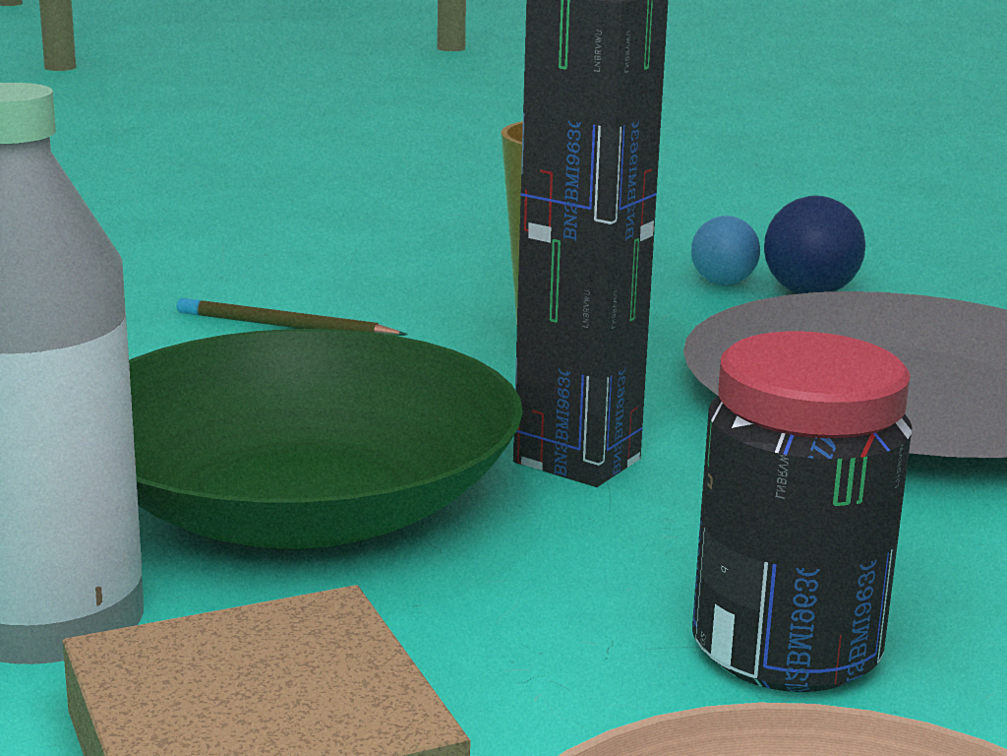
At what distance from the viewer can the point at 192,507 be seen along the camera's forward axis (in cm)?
59.0

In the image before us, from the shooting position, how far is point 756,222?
1083mm

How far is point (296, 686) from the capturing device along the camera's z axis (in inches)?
19.57

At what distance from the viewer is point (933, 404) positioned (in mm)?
785

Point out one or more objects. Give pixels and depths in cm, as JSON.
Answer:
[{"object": "ball", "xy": [814, 245], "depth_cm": 91.0}]

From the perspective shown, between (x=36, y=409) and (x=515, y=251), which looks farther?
(x=515, y=251)

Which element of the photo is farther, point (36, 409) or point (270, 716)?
point (36, 409)

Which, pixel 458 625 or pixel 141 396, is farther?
pixel 141 396

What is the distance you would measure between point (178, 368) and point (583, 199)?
19.6cm

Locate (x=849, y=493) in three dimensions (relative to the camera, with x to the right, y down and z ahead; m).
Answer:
(0.109, 0.036, 0.521)

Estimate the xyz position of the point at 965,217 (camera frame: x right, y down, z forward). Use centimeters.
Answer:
(31.0, -10.8, 110.9)

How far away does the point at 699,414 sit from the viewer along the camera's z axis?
776 mm

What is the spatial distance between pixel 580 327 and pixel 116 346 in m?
0.209

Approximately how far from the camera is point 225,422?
2.365 ft

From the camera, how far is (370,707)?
48.8 cm

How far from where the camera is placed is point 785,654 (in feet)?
1.777

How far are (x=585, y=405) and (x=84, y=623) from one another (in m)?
0.230

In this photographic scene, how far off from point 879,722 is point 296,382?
35.6 cm
